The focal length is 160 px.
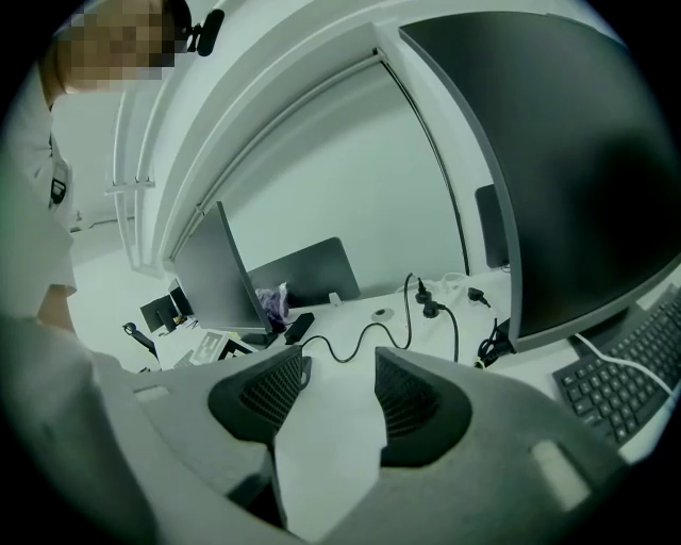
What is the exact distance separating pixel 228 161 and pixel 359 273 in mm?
1153

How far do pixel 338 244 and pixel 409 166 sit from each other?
17.90 inches

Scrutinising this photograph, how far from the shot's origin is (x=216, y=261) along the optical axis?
1.121 ft

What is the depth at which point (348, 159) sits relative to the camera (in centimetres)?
65.0

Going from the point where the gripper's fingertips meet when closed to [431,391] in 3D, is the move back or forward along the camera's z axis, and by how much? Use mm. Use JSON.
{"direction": "back", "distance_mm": 54}

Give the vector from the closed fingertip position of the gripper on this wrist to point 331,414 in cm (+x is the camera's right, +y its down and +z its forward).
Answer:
(-0.5, 19.5, 10.7)

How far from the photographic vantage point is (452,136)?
0.45 m

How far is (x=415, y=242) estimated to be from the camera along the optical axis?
0.67 metres

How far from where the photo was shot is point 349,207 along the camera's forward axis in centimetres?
72.8

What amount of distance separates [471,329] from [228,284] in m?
0.55

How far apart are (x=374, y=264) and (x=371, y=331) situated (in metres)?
0.44

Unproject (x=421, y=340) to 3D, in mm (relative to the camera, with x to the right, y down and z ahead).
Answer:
(172, 150, 293)

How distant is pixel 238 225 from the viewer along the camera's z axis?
1.05 metres

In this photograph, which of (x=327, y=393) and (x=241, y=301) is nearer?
(x=327, y=393)

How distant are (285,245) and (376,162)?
0.67 metres

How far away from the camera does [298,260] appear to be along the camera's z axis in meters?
0.60

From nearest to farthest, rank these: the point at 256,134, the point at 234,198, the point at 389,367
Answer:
the point at 389,367, the point at 256,134, the point at 234,198

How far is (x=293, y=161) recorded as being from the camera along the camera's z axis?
745mm

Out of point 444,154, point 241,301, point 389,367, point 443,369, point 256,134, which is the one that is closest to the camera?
point 443,369

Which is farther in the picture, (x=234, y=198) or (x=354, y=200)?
(x=234, y=198)

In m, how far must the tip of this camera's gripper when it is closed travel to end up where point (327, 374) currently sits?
0.27

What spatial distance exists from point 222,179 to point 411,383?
144.8cm

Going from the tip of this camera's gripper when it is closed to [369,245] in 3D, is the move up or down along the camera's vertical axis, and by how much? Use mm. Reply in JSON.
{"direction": "up", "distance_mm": 159}

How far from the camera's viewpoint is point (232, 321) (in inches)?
15.62

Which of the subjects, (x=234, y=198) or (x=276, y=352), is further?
(x=234, y=198)

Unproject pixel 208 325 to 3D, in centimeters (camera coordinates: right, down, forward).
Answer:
(-51.8, 23.0, 51.3)

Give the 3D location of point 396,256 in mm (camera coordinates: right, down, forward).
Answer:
(271, -54, 723)
